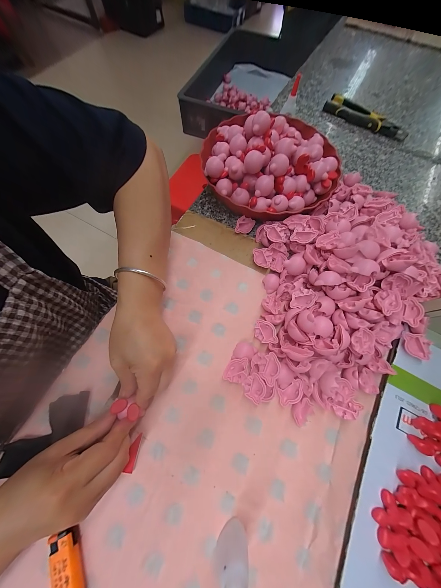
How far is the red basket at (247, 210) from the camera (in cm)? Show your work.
Opposite edges: (201, 167), (340, 167)
Actual size across the view ≈ 24.7 cm
Size in pixels = 340 − 201 = 139 px
Focal length ≈ 190 px
Depth = focal length × actual size / size in pixels = 190 × 24.7 / 139 = 33.8 cm
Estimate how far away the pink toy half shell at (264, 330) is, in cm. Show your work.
Opposite edges: (263, 319), (263, 343)
Actual size across the view ≈ 3.4 cm
Size in pixels = 343 − 319 = 24 px
Depth = focal length × actual size / size in pixels = 190 × 3.4 / 24 = 26.9 cm
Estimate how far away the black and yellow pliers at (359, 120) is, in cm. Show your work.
Opposite edges: (326, 101), (406, 137)
Actual size across the view ≈ 20.6 cm
Size in pixels = √((406 − 326)² + (137 − 101)²) = 88 px
Depth = focal length × actual size / size in pixels = 190 × 20.6 / 88 = 44.5 cm
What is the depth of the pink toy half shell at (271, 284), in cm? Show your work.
Opposite edges: (270, 273), (270, 293)
Actual size across the view ≈ 3.1 cm
Size in pixels = 293 − 273 = 20 px
Depth = focal length × actual size / size in pixels = 190 × 3.1 / 20 = 29.4 cm
